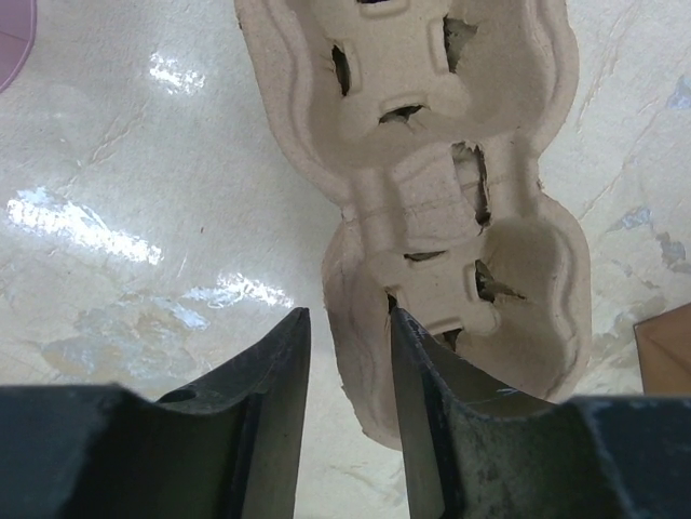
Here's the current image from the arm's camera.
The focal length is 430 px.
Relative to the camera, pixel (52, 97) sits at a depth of 19.6 cm.
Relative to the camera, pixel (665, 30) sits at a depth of 22.2 cm.
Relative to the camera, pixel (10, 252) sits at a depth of 21.3 cm.
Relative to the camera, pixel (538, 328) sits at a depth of 18.1 cm.
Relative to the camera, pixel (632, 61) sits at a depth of 22.4 cm.
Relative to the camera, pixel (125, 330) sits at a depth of 23.3 cm.
